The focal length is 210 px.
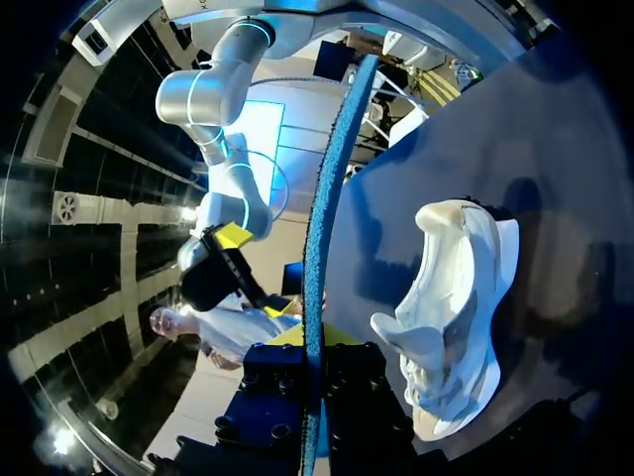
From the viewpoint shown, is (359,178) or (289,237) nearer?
(359,178)

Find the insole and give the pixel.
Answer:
(315,249)

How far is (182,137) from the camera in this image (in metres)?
4.120

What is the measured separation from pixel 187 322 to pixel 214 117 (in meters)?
1.038

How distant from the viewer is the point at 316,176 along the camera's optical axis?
2142 millimetres

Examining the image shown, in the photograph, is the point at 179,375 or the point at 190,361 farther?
the point at 190,361

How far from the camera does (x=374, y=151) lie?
2091mm

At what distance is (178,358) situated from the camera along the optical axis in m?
4.276

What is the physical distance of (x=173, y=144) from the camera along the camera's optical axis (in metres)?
3.862

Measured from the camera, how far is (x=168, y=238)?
458.0cm

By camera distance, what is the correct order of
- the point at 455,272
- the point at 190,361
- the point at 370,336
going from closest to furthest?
the point at 455,272 → the point at 370,336 → the point at 190,361

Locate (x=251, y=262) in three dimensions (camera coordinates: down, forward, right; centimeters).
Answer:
(22.1, 231.8, -73.4)

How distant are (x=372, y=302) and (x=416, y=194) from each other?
0.906 feet

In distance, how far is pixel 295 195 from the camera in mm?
2172

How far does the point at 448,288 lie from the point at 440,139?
268 millimetres

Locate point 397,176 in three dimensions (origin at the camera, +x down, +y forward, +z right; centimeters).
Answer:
(-16.1, 45.7, 19.8)

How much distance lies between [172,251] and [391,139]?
18.936 ft

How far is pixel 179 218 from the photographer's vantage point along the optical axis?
4.919 meters
